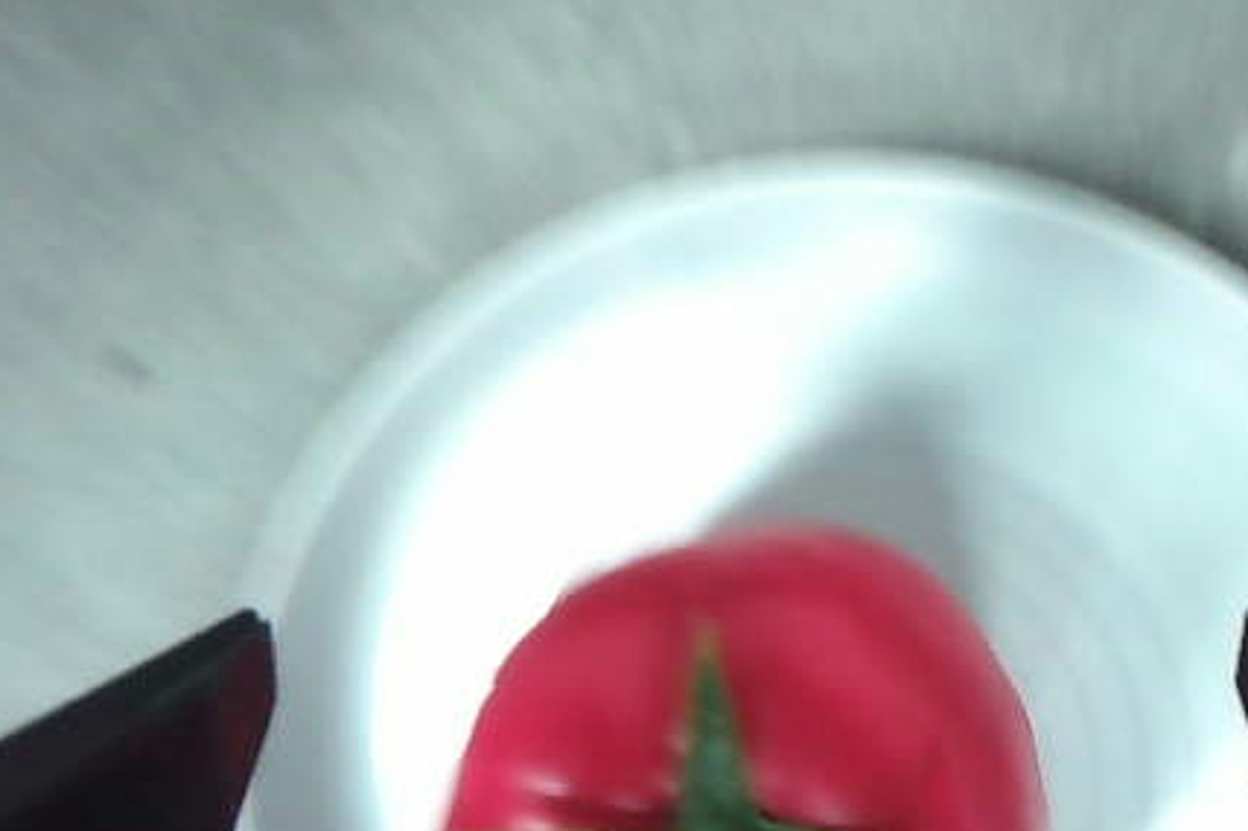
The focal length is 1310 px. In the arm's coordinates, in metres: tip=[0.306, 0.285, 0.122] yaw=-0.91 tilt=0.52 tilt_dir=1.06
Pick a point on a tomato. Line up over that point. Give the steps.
Tomato: at (742, 791)
Going straight down, the gripper lands at: (813, 620)
Offset right in the image: about -0.006 m
Offset up in the image: about -0.018 m
Image right, in the arm's axes = (cos(yaw), sin(yaw)) = (cos(-0.91), sin(-0.91)) = (0.614, -0.790)
Image up, in the arm's axes = (-sin(yaw), cos(yaw)) = (0.790, 0.614)
Move = offset right * image right + offset up * image up = -0.006 * (0.614, -0.790) + (-0.018) * (0.790, 0.614) = (-0.018, -0.006) m
Target = tip + move = (0.306, 0.285) + (-0.018, -0.006) = (0.288, 0.279) m
Distance to move = sqrt((-0.018)^2 + (-0.006)^2) = 0.019 m
Already lined up (within 0.02 m)? 0.019 < 0.02, so yes
